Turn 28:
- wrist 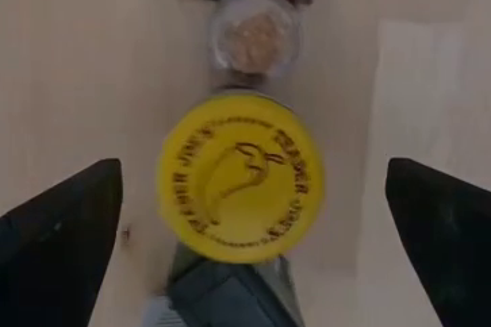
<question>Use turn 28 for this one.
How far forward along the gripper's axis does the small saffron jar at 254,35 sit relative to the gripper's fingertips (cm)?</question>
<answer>roughly 7 centimetres</answer>
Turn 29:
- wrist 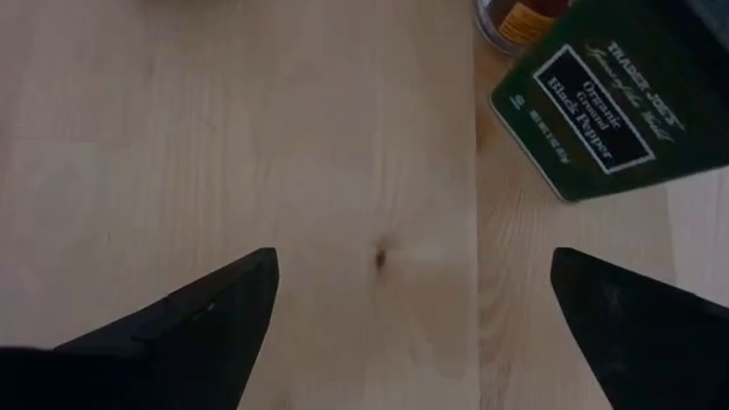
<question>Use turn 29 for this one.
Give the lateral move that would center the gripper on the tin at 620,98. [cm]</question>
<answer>right: 6 centimetres</answer>
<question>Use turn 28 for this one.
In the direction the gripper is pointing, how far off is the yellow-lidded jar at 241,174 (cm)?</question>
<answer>roughly 1 centimetre</answer>
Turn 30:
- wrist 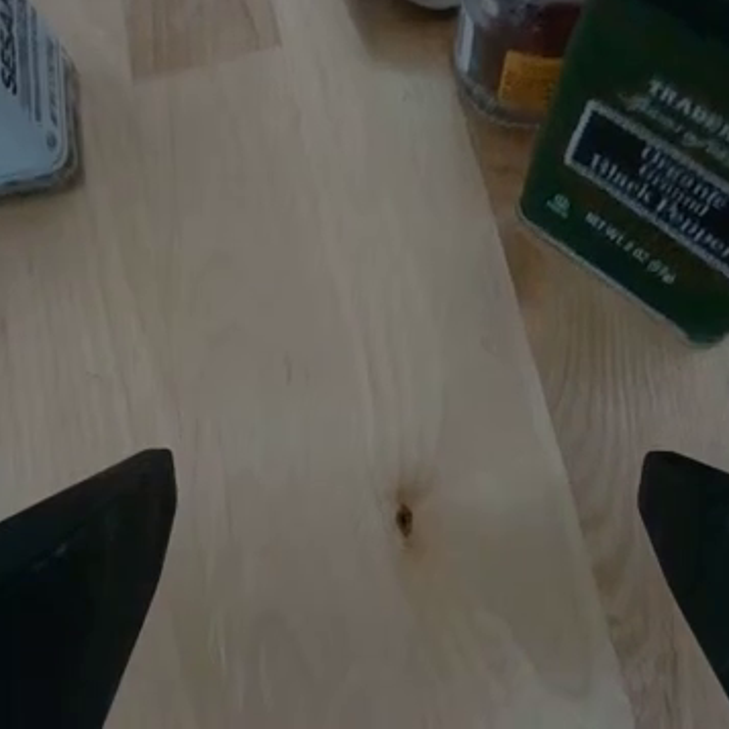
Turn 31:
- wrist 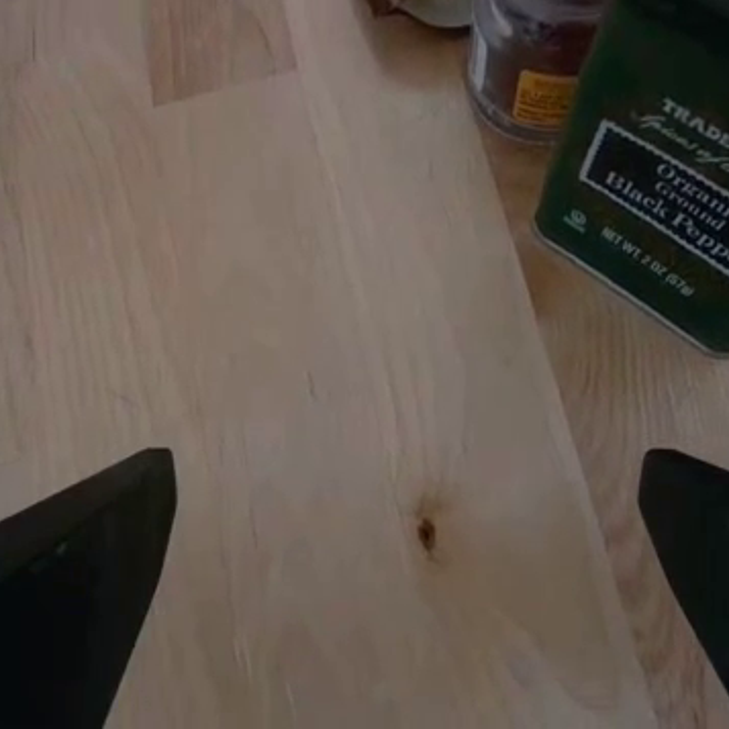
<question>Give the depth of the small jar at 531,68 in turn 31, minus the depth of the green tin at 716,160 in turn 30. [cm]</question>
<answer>4 centimetres</answer>
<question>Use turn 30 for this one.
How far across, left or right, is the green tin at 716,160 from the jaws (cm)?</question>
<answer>right: 5 centimetres</answer>
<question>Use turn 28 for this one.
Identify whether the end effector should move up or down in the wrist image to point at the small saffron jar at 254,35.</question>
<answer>up</answer>
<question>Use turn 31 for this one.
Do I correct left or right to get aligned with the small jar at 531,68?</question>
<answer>right</answer>
